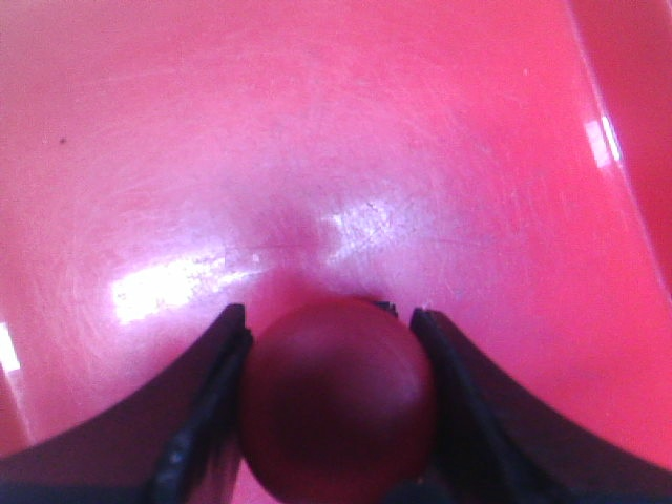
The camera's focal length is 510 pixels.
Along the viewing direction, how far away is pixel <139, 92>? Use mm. The camera is 168mm from pixel <139, 92>.
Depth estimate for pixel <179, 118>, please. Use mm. Close to 168mm.
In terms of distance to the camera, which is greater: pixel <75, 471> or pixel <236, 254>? Pixel <236, 254>, I'd say.
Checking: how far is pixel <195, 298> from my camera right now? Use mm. Estimated at 165mm.
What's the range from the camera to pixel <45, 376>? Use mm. About 161mm from the camera.
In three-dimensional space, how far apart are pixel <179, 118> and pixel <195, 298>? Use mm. 59mm
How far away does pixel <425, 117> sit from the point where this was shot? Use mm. I'd estimate 175mm.
